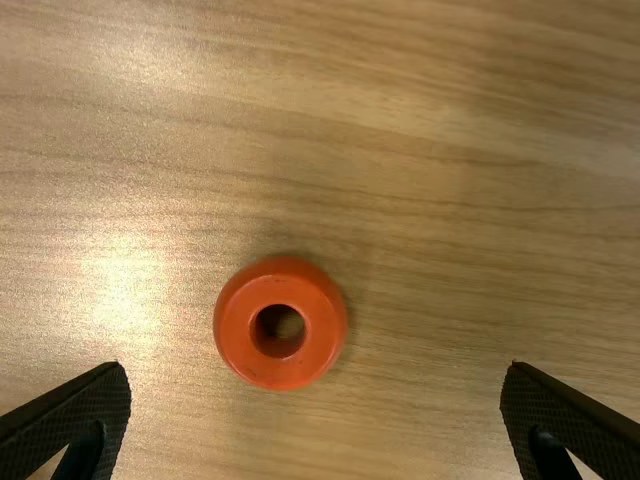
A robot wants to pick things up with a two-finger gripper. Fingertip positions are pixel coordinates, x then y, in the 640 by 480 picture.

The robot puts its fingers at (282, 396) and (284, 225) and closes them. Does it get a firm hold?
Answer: Yes

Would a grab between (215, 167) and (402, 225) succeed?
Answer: No

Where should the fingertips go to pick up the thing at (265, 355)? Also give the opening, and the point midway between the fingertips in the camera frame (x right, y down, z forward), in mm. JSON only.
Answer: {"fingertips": [[186, 301], [375, 328]], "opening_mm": 66, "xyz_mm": [-11, 25, 134]}

